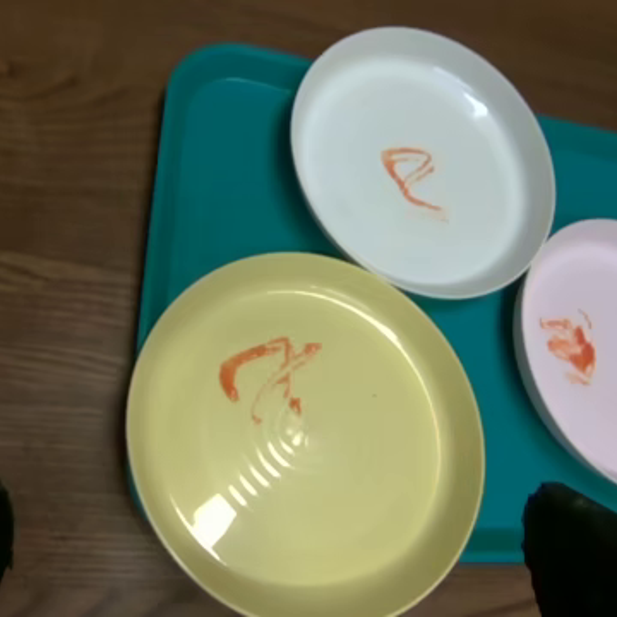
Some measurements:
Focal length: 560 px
Laterally, the blue tray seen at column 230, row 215 lies away from the gripper tips by 2.2cm to the left.
The yellow-green plate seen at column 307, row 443 is located 19.5cm from the end effector's fingertips.
Ignoring sideways offset, the blue tray is ahead of the fingertips along the tool axis by 25.0cm.
